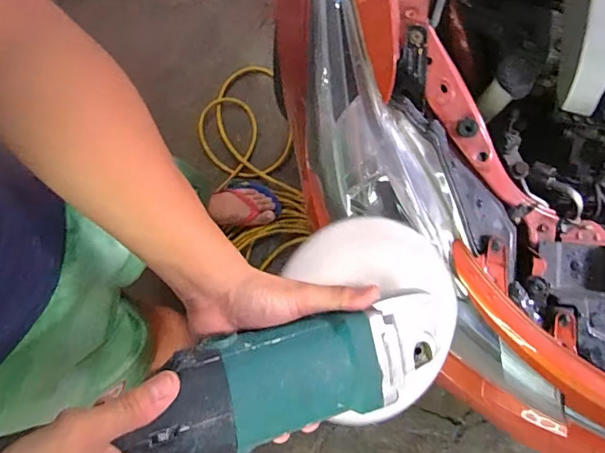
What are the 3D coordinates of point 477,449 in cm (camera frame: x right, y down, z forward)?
(42.6, 53.4, 113.6)

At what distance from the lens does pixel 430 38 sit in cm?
53.1

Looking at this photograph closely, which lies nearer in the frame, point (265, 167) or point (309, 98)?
point (309, 98)

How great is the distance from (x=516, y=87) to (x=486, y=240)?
20.5 centimetres

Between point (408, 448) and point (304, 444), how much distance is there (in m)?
0.262

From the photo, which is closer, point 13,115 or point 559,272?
point 13,115

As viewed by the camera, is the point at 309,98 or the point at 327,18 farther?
the point at 309,98

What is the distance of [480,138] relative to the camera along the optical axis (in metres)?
0.553

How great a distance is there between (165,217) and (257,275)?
0.089 meters

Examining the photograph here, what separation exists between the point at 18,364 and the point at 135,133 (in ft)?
1.106

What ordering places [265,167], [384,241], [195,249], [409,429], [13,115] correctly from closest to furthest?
1. [13,115]
2. [195,249]
3. [384,241]
4. [409,429]
5. [265,167]

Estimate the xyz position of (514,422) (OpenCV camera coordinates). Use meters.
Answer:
(0.312, 0.285, 0.680)

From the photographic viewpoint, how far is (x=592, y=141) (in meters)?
0.691

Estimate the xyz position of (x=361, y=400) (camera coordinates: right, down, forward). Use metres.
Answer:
(0.048, 0.137, 0.381)

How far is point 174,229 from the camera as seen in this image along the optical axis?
0.372 metres

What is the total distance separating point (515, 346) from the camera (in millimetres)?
549

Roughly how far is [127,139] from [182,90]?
112.7cm

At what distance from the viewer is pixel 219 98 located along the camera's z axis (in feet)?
4.556

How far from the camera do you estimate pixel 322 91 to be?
1.972 feet

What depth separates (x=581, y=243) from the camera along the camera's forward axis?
62.1 centimetres

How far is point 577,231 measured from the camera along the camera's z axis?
24.75 inches

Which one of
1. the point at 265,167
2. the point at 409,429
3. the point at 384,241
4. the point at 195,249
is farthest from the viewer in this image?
the point at 265,167

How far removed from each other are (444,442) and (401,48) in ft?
3.340
